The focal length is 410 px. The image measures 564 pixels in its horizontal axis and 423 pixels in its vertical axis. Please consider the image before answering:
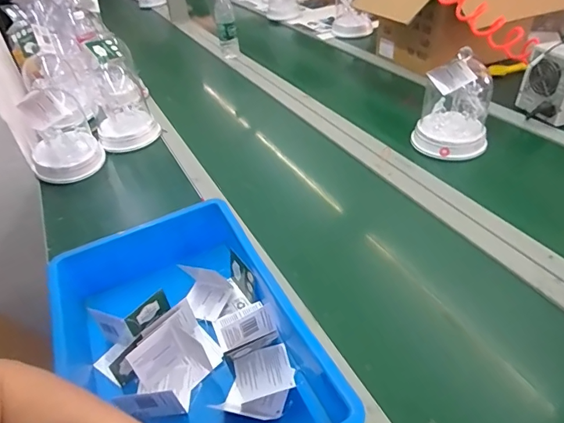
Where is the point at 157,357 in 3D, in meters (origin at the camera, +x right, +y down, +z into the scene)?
(-0.156, 0.183, 0.512)

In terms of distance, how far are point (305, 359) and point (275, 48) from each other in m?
1.698

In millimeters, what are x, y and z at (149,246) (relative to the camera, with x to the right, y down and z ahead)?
(-211, 55, 647)

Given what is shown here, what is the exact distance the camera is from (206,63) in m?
2.128

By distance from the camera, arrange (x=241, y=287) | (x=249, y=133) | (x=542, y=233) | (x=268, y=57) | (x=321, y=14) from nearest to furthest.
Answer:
(x=241, y=287), (x=542, y=233), (x=321, y=14), (x=268, y=57), (x=249, y=133)

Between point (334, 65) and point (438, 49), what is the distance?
621 mm

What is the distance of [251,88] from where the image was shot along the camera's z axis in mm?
2056

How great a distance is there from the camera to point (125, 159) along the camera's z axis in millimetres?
981

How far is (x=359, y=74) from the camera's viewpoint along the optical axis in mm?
1559

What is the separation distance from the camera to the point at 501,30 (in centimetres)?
104.5

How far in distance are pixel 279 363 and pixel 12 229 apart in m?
0.803

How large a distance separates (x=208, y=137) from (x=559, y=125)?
1.762 m

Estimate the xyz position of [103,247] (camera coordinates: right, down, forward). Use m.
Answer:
(-0.271, 0.055, 0.618)

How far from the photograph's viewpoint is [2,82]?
1032 mm

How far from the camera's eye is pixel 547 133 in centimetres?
93.1

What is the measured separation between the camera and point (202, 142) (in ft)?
7.743

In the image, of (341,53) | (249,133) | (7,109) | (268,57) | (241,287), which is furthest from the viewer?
(249,133)

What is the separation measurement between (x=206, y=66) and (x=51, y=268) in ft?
5.799

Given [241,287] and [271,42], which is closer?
[241,287]

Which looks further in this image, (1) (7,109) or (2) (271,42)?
(2) (271,42)

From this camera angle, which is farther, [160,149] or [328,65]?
[328,65]

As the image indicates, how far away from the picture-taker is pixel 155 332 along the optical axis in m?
0.502

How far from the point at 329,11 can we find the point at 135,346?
1.685 m
